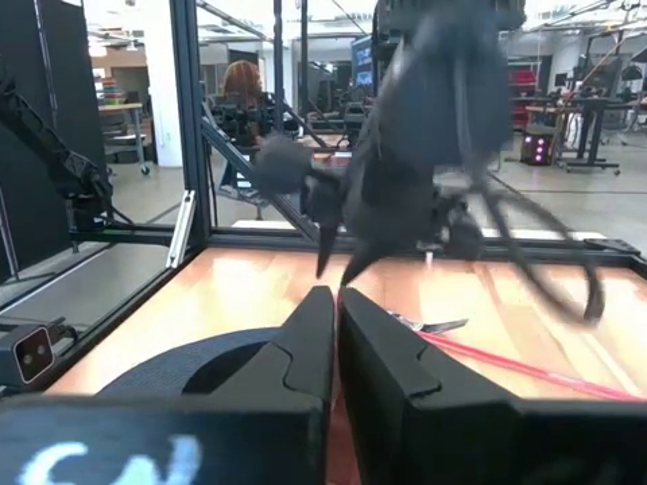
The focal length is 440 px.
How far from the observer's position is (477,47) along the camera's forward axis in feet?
0.698

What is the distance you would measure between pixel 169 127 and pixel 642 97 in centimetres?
489.6

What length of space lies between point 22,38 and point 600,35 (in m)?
5.138

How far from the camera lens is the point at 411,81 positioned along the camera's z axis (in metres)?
0.216

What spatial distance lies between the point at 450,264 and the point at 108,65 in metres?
4.674

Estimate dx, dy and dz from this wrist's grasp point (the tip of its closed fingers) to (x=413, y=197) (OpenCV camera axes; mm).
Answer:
(54, -47, 175)

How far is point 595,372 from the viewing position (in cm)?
49.1

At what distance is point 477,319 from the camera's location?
23.63 inches

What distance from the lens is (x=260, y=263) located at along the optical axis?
0.795 meters

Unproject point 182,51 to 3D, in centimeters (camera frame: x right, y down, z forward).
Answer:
(-24.8, -33.5, 74.7)

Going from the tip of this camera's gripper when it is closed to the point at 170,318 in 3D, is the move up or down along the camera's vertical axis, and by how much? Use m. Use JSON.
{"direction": "down", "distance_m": 0.087}

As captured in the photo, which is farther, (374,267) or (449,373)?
(374,267)

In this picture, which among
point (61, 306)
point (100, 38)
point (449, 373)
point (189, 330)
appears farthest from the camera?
point (100, 38)

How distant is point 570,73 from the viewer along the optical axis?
4.688m

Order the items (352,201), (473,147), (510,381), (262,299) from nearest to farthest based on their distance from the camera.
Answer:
(473,147)
(352,201)
(510,381)
(262,299)

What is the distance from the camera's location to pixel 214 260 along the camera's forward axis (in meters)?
0.806

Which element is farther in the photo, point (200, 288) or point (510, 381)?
point (200, 288)

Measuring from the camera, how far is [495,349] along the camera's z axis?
1.747 ft

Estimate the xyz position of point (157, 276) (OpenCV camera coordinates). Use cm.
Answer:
(-27.7, 5.7, 70.6)

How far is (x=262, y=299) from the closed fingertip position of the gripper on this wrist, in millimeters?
558

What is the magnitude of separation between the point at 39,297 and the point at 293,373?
296.0 centimetres

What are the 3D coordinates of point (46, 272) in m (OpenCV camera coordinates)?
(-1.821, 0.200, 2.729)

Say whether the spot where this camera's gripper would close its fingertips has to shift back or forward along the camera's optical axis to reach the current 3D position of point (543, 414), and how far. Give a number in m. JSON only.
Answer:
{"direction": "back", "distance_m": 0.074}

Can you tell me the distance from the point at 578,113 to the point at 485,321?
509.7 cm

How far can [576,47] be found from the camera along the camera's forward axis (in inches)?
181.90

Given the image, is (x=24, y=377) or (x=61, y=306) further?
(x=61, y=306)

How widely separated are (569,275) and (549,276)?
0.034 metres
